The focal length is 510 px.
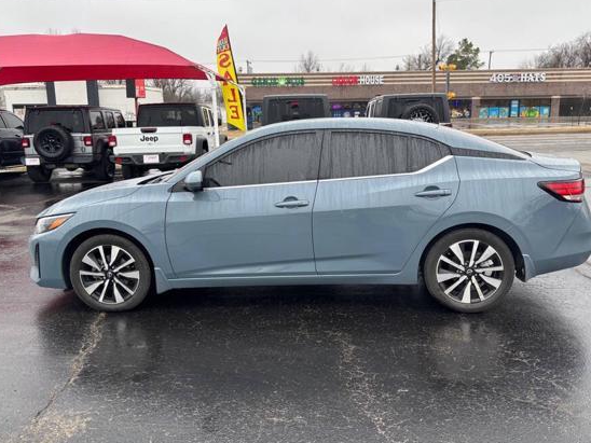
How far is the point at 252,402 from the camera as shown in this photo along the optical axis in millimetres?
3083

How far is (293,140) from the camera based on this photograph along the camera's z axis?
4.30 metres

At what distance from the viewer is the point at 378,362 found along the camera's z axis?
3.54 meters

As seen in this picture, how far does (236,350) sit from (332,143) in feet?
6.04

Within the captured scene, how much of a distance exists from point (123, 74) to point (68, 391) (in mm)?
15160

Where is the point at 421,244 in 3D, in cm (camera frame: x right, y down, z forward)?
(102, 18, 414)

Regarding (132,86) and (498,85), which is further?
(498,85)

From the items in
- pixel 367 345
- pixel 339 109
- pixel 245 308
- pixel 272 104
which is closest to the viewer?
pixel 367 345

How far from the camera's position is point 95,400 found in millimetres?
3144

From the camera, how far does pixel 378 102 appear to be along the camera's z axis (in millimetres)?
10793

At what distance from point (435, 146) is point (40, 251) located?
11.4 feet

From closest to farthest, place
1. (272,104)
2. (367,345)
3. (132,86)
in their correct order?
(367,345) < (272,104) < (132,86)

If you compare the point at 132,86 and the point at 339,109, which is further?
the point at 339,109

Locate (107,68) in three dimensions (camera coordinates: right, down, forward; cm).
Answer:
(-570, -464, 1536)

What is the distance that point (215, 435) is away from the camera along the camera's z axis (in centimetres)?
277

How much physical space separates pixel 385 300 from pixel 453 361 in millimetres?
1205

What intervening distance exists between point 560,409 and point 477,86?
51406 millimetres

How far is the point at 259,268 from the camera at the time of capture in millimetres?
4223

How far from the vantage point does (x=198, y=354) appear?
371 centimetres

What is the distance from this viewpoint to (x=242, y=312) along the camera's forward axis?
4468 mm

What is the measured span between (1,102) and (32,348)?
8432cm

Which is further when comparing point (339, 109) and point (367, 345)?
point (339, 109)

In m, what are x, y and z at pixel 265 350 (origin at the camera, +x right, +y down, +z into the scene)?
(-0.22, 0.94, 3.73)
